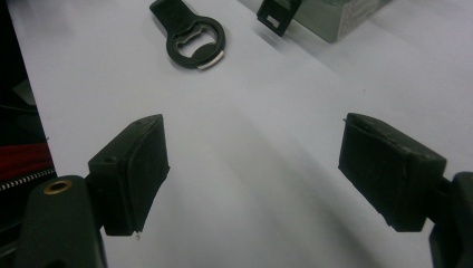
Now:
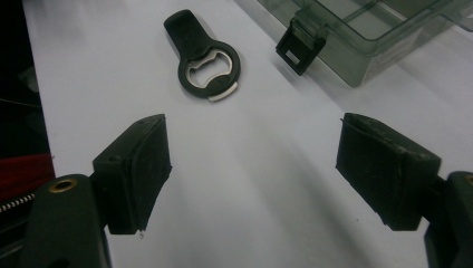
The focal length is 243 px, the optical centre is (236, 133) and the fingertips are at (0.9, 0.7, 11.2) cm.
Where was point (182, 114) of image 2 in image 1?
[172, 87]
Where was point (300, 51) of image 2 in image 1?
[279, 14]
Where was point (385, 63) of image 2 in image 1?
[357, 16]
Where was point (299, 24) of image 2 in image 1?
out of view
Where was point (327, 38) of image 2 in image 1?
out of view
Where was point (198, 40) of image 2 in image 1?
[183, 17]
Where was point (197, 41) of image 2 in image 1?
[182, 18]
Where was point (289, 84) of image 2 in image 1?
[272, 47]
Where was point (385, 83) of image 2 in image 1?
[360, 37]
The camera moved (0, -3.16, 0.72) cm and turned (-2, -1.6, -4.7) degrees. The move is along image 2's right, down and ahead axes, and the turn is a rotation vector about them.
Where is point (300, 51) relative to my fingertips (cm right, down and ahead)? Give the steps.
Match in image 1: (279, 14)
Lens distortion: small
With the camera's turn undone = (279, 14) rotated by (2, 1.6, 4.7) degrees = (297, 7)
Shift in y = 7 - 51 = -44 px
Pixels from centre = 7 - 133 = -126 px
Depth = (focal length · move down - pixels from centre · move ahead) / shift = (243 · (-3.16) - (-126) · 0.72) / (-44) = (-767.88 - (-90.72)) / (-44) = -677.16 / (-44) = 15.4 cm
Right of the camera = (x - centre x) · depth / focal length = (300 - 236) · 15.4 / 243 = 4.1 cm
Down from the camera = (y - centre y) · depth / focal length = (51 - 133) · 15.4 / 243 = -5.2 cm
Offset = (right, down, depth) - fingertips = (4.1, -5.2, 15.4) - (0.9, 0.7, 11.2) = (3.2, -5.9, 4.2) cm
Between the fingers? no
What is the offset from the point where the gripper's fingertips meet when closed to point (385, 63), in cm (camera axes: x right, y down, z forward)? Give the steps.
Match in image 1: (357, 16)
Lens distortion: small
With the camera's turn undone = (357, 16) rotated by (2, 1.6, 4.7) degrees = (378, 15)
Shift in y = 15 - 63 = -48 px
Pixels from centre = 15 - 133 = -118 px
Depth = (focal length · move down - pixels from centre · move ahead) / shift = (243 · (-3.16) - (-118) · 0.72) / (-48) = (-767.88 - (-84.96)) / (-48) = -682.92 / (-48) = 14.2 cm
Right of the camera = (x - centre x) · depth / focal length = (385 - 236) · 14.2 / 243 = 8.7 cm
Down from the camera = (y - centre y) · depth / focal length = (63 - 133) · 14.2 / 243 = -4.1 cm
Offset = (right, down, depth) - fingertips = (8.7, -4.1, 14.2) - (0.9, 0.7, 11.2) = (7.8, -4.8, 3.0) cm
Between the fingers? no
